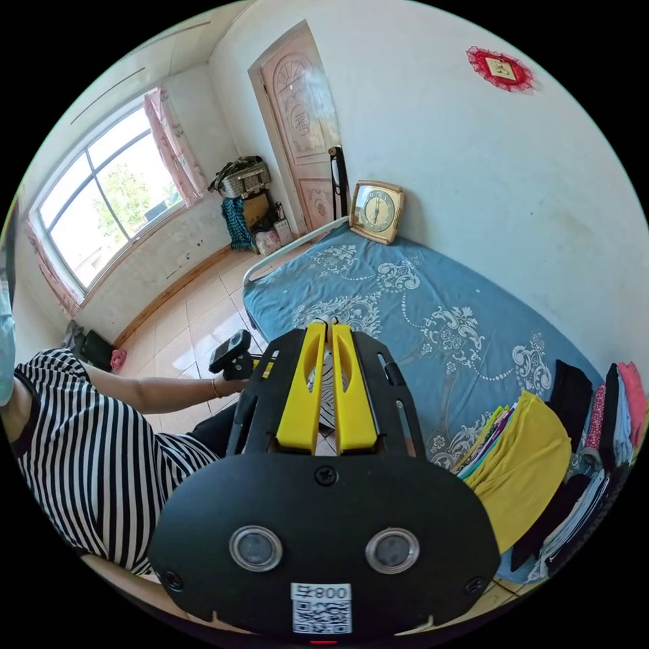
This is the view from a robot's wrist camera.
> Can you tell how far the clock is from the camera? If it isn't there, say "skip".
approx. 124.1 centimeters
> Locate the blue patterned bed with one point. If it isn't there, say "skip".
433,317
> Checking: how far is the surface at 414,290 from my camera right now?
approx. 99.7 centimeters
